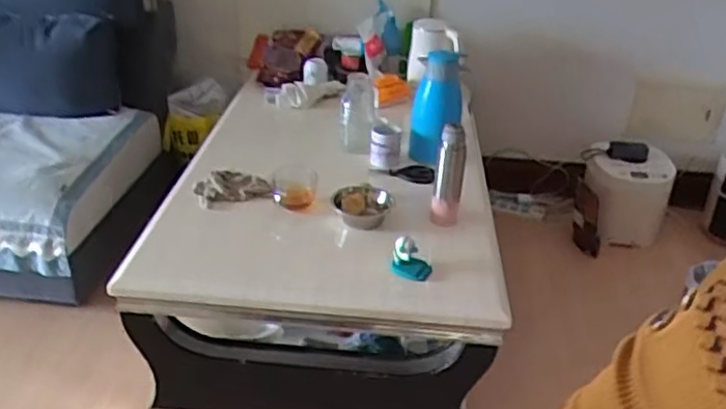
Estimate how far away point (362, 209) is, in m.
1.564
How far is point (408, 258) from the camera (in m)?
1.378
